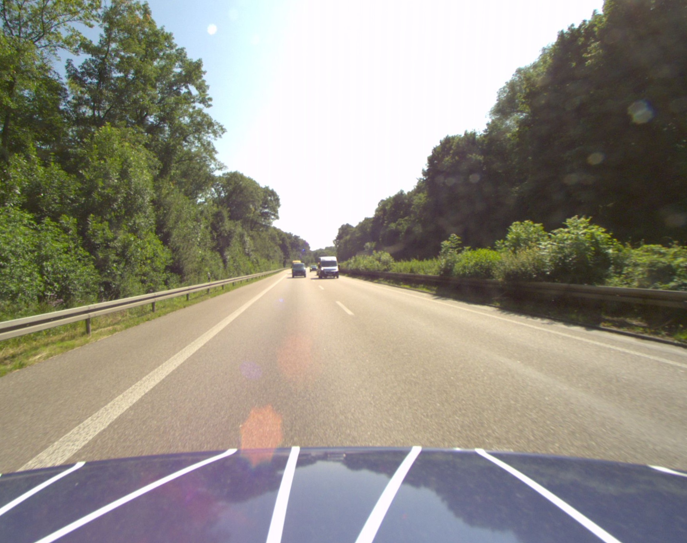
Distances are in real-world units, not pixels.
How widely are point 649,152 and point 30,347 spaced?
3578 centimetres

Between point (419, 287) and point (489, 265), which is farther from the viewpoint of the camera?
point (419, 287)

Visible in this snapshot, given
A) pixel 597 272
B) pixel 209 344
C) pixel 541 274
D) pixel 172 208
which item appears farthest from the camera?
pixel 172 208

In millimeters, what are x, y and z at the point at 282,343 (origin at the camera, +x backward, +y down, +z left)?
(-7574, 1547, 1366)

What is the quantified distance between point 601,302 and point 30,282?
14.2 meters

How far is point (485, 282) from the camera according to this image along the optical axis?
44.7ft

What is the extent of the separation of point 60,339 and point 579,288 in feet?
43.6

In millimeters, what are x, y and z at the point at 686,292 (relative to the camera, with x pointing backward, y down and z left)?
(-7567, 378, -6216)

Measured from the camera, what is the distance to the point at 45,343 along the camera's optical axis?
7.27m

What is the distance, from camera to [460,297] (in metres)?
15.2

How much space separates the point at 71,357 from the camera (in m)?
6.42

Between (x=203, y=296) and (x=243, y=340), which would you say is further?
(x=203, y=296)

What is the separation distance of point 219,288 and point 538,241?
19.9 metres

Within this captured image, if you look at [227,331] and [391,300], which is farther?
[391,300]

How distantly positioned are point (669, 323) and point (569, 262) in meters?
2.75

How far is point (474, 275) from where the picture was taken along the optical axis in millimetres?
13884

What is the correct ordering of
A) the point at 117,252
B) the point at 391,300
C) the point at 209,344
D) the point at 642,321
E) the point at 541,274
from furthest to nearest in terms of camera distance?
the point at 391,300
the point at 117,252
the point at 541,274
the point at 642,321
the point at 209,344

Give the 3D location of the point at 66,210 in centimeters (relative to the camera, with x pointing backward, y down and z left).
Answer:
(-1269, -240, 1092)

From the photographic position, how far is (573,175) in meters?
31.2

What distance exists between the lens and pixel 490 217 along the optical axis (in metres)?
48.2

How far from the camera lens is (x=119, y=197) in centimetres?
1382

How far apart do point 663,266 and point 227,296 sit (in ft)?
57.4

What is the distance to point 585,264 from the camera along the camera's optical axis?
32.1ft
